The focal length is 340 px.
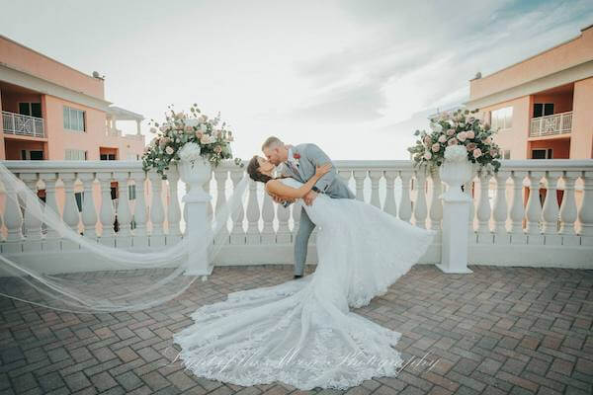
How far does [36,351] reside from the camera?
2.81m

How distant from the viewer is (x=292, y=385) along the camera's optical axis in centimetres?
234

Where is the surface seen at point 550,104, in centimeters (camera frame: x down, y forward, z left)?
(-626, 2312, -1700)

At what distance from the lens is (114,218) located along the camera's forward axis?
5.00m

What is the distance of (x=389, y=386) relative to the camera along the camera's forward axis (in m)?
2.32

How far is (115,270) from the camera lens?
4910 millimetres

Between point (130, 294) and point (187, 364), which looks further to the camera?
point (130, 294)

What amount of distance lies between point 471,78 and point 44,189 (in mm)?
30953

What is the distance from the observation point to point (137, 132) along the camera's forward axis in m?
36.7

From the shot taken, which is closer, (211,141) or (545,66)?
(211,141)

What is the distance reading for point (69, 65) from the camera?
2394 centimetres

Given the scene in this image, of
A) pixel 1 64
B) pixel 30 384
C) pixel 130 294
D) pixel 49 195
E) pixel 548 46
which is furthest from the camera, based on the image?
pixel 548 46

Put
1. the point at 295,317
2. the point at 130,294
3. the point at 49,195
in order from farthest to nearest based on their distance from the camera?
the point at 49,195 > the point at 130,294 > the point at 295,317

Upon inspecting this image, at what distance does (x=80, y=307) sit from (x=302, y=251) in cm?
250

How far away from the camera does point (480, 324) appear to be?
327 cm

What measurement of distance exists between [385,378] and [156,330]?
2.05m

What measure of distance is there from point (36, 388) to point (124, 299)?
1516 mm

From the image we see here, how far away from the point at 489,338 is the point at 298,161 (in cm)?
252

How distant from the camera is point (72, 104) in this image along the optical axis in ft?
80.5

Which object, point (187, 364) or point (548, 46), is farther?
point (548, 46)

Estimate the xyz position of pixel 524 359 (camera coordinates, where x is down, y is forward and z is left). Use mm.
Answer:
(1253, 2658, -1756)

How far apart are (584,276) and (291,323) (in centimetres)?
422

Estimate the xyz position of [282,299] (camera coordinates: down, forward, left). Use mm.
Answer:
(1047, 3531, 147)
